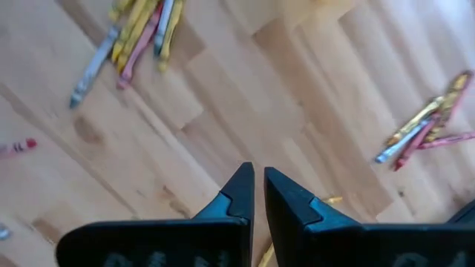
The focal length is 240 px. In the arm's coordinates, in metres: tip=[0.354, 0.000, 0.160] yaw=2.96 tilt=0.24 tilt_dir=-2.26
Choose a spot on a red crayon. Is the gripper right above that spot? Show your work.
Red crayon: pixel (20, 147)
Where the gripper would land: (233, 128)
Error right in the picture ≈ -0.215 m
Error up in the picture ≈ -0.016 m
Picture right, in the arm's axes = (cos(yaw), sin(yaw)) = (cos(2.96), sin(2.96)) = (-0.984, 0.181)
Picture up, in the arm's axes = (-sin(yaw), cos(yaw)) = (-0.181, -0.984)
Move = error right × picture right + error up × picture up = -0.215 × (-0.984, 0.181) + (-0.016) × (-0.181, -0.984) = (0.214, -0.023) m
New position = tip + move = (0.354, 0.000) + (0.214, -0.023) = (0.568, -0.023) m
Length of the move = √(0.214² + (-0.023)²) = 0.215 m
Lined up (within 0.02 m)? 0.215 ≥ 0.02, so no
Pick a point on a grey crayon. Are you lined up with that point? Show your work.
Grey crayon: pixel (83, 86)
Where the gripper would land: (233, 128)
Error right in the picture ≈ -0.150 m
Error up in the picture ≈ 0.045 m
Picture right, in the arm's axes = (cos(yaw), sin(yaw)) = (cos(2.96), sin(2.96)) = (-0.984, 0.181)
Picture up, in the arm's axes = (-sin(yaw), cos(yaw)) = (-0.181, -0.984)
Move = error right × picture right + error up × picture up = -0.150 × (-0.984, 0.181) + 0.045 × (-0.181, -0.984) = (0.139, -0.071) m
New position = tip + move = (0.354, 0.000) + (0.139, -0.071) = (0.493, -0.071) m
Length of the move = √(0.139² + (-0.071)²) = 0.156 m
Lined up (within 0.02 m)? 0.156 ≥ 0.02, so no
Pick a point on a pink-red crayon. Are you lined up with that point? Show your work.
Pink-red crayon: pixel (413, 145)
Where the gripper would land: (233, 128)
Error right in the picture ≈ 0.235 m
Error up in the picture ≈ -0.027 m
Picture right, in the arm's axes = (cos(yaw), sin(yaw)) = (cos(2.96), sin(2.96)) = (-0.984, 0.181)
Picture up, in the arm's axes = (-sin(yaw), cos(yaw)) = (-0.181, -0.984)
Move = error right × picture right + error up × picture up = 0.235 × (-0.984, 0.181) + (-0.027) × (-0.181, -0.984) = (-0.226, 0.069) m
New position = tip + move = (0.354, 0.000) + (-0.226, 0.069) = (0.128, 0.069) m
Length of the move = √((-0.226)² + 0.069²) = 0.236 m
Lined up (within 0.02 m)? 0.236 ≥ 0.02, so no
